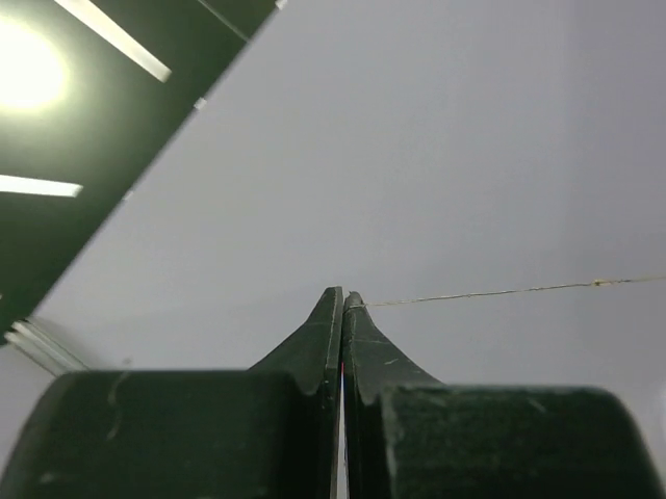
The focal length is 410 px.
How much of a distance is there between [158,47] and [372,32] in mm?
2020

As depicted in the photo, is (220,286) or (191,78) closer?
(220,286)

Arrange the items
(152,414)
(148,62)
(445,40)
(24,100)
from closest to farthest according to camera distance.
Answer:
(152,414), (445,40), (24,100), (148,62)

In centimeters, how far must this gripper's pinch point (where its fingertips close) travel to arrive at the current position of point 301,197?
47.9

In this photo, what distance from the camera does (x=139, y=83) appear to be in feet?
7.17

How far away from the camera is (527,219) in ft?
2.00

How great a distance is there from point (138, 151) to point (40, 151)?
570mm

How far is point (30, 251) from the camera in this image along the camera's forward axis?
209.7 cm

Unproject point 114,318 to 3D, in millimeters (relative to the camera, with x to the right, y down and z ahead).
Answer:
(-350, 107, 633)

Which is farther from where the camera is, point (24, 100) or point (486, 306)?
point (24, 100)

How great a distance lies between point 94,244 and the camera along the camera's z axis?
0.62 meters

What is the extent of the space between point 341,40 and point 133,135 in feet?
6.99

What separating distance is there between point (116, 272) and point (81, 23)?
1.73 metres

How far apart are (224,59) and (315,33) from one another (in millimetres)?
2119

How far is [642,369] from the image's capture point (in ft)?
2.05

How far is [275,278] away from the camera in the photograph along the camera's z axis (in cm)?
62.6

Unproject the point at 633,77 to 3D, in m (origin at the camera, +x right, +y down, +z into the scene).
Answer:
(0.428, -0.251, 0.582)

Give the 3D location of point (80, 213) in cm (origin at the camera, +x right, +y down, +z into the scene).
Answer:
(-143.3, -20.4, 223.9)

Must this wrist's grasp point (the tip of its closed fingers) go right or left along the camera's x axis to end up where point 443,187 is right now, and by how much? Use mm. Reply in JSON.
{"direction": "right", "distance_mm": 157}

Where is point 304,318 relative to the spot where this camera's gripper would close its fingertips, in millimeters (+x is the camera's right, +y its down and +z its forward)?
(-53, 87, 481)

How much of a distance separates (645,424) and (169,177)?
83.6 cm

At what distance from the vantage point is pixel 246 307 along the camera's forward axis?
0.63m

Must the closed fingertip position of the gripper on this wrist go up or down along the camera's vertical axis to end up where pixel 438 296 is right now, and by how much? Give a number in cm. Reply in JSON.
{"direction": "down", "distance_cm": 5.2}

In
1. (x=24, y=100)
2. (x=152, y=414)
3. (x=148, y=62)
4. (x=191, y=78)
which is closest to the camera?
(x=152, y=414)

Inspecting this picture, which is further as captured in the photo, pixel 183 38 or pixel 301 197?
pixel 183 38

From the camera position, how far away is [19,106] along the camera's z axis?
1730mm

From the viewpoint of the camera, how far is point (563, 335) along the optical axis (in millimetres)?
624
